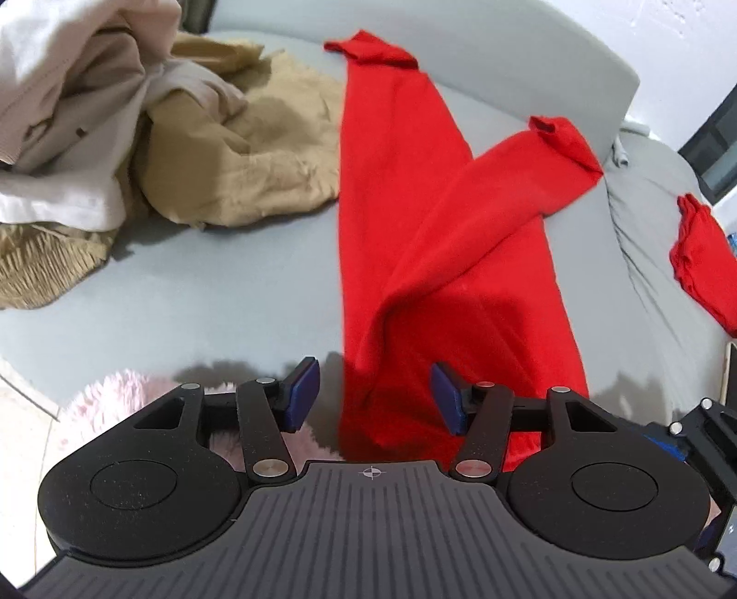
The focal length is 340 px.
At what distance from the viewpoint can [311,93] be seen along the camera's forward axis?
1.152ft

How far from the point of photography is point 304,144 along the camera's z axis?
11.42 inches

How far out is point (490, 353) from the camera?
0.218 m

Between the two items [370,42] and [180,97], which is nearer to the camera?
[180,97]

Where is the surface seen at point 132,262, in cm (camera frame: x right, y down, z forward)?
(-15.9, -1.8, 18.1)

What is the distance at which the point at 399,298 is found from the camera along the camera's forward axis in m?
0.211

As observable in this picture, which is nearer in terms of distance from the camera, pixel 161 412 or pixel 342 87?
pixel 161 412

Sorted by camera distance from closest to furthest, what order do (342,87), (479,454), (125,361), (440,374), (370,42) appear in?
(479,454) → (440,374) → (125,361) → (342,87) → (370,42)

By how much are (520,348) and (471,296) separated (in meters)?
0.052

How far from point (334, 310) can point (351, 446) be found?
0.277 feet

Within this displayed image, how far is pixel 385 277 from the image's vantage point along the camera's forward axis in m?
0.233

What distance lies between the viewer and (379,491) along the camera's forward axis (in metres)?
0.058

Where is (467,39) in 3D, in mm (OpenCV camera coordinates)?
(158, -450, 486)

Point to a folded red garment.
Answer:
(700, 258)

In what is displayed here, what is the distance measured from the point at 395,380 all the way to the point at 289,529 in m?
0.147

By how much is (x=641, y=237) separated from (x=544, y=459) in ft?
1.940

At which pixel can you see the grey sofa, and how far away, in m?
(207, 286), 0.193 m

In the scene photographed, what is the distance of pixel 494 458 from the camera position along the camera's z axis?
0.209ft

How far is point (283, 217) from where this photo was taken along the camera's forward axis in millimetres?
240
